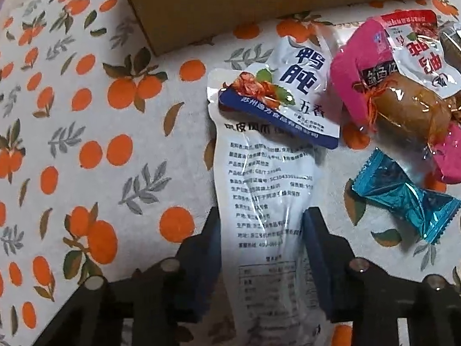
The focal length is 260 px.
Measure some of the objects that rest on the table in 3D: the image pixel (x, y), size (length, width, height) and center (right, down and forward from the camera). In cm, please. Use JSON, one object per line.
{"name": "pink snack packet", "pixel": [364, 62], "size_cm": [7.1, 3.4, 4.7], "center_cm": [8.0, -6.0, 13.7]}

